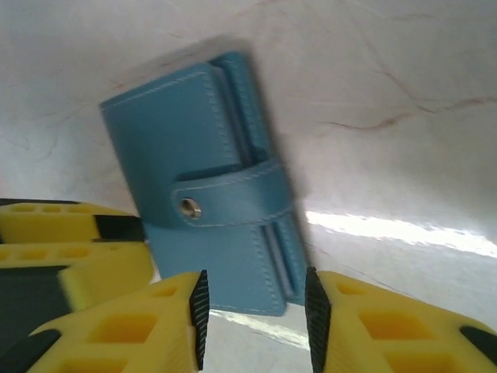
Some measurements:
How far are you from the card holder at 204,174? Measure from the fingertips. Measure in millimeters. 60 mm.
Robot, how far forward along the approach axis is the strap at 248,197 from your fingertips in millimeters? 45 mm.
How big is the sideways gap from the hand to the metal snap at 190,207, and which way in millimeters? 26 mm to the left.
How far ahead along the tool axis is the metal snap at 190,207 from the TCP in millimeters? 56 mm.
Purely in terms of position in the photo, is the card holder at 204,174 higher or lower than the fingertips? Higher.
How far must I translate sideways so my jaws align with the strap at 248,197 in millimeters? 3 mm to the left.
